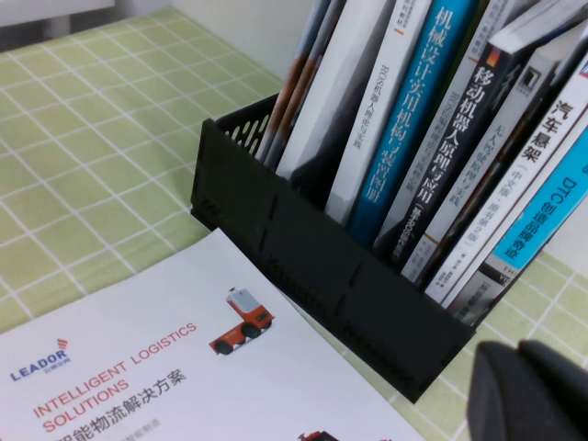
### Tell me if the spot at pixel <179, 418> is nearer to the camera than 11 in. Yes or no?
no

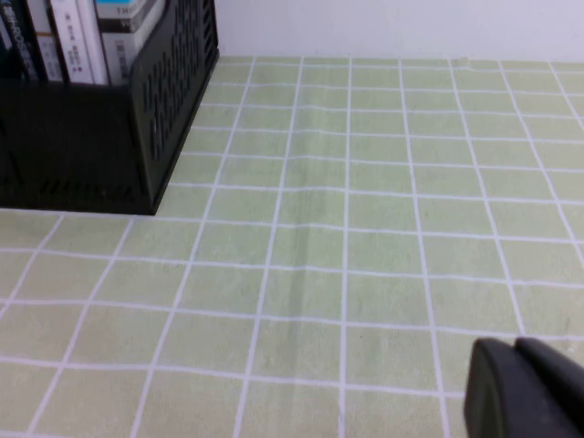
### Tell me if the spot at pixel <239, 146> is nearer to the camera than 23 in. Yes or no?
yes

